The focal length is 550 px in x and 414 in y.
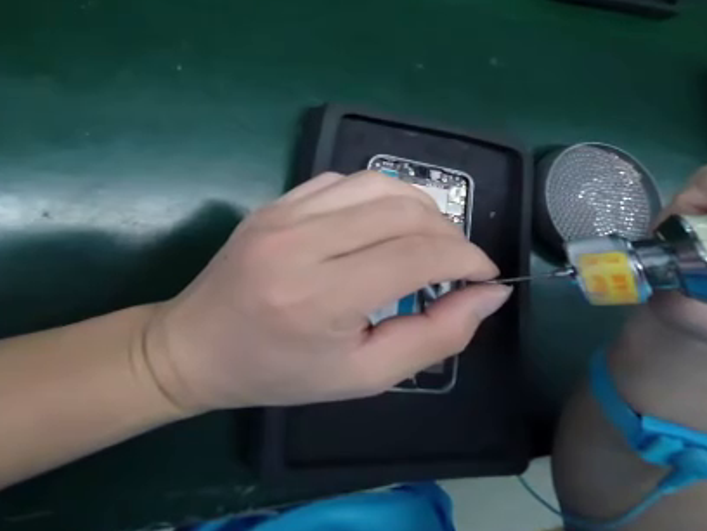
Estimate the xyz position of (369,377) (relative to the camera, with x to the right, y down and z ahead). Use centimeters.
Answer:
(0.4, 4.4, 20.1)

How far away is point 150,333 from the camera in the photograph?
0.210 metres

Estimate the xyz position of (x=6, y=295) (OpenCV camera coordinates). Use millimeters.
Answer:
(-157, 17, 260)

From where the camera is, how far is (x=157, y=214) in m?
0.281

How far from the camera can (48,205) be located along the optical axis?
0.846 ft

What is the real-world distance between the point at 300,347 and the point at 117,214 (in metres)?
0.149

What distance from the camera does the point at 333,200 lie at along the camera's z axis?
7.52 inches

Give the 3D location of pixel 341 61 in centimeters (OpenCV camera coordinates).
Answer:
(-0.7, -16.9, 32.5)

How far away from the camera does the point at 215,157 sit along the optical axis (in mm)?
292

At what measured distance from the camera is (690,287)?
175 millimetres

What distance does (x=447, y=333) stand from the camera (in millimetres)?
200

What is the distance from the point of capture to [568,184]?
39.5 centimetres

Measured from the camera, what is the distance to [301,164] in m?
0.319
